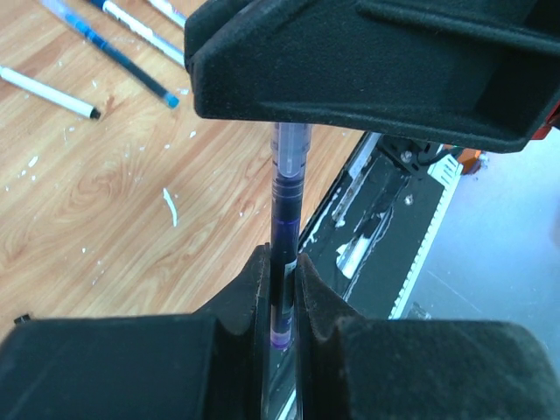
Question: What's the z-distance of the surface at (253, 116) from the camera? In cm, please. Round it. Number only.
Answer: 7

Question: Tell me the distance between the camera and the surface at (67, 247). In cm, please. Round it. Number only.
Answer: 26

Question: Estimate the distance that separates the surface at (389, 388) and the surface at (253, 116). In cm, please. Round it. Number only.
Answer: 5

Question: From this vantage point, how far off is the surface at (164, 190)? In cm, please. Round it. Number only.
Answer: 29

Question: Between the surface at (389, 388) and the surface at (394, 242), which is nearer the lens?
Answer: surface at (389, 388)

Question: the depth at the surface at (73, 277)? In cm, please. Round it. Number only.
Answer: 25

